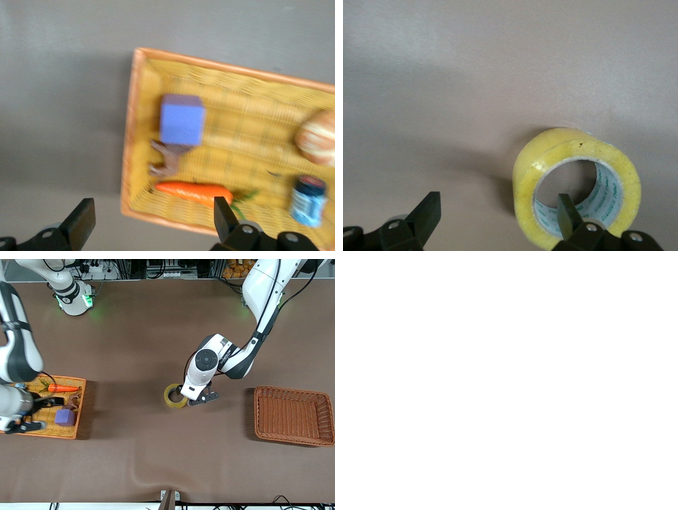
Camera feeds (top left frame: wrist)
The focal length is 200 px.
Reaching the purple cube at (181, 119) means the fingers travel 3 centimeters right, 5 centimeters up and 14 centimeters forward.
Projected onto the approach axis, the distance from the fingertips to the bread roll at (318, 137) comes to 15 centimeters.
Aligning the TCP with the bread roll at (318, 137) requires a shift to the right.
